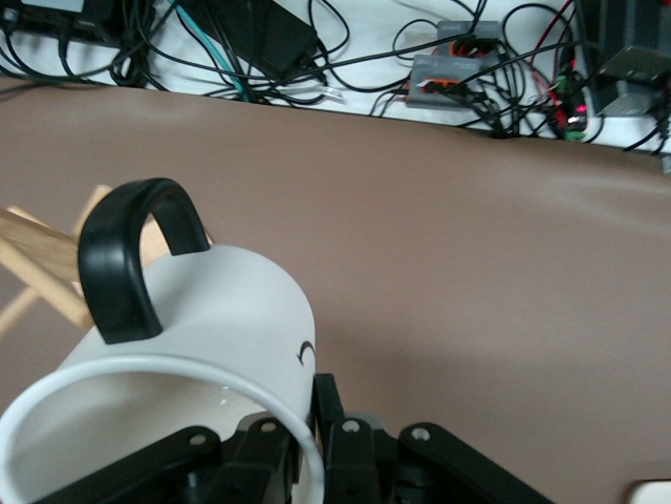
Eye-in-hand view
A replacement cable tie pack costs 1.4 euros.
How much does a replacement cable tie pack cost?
1.4 euros
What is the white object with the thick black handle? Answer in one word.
Mug
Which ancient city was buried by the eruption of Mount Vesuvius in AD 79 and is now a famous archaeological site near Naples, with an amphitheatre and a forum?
Pompeii
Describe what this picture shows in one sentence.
A black robot gripper is at a white mug with a black handle above a plain brownish surface, with a wooden rack to the left and electronics and cables along the top.
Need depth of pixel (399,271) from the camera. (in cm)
About 52.7 cm from the camera.
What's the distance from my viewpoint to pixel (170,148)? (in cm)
52.8 cm.
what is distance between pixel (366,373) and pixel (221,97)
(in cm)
About 41.3 cm, straight-line.
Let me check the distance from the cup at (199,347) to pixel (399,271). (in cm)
~43.0 cm
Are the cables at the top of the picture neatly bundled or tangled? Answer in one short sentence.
The cables are tangled and messy.
